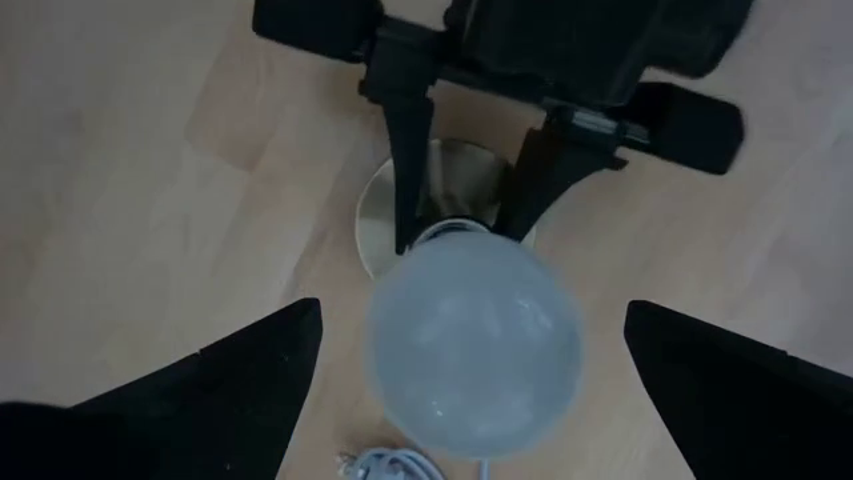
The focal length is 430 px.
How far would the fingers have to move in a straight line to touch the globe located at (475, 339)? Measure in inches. Close to 0.3 in.
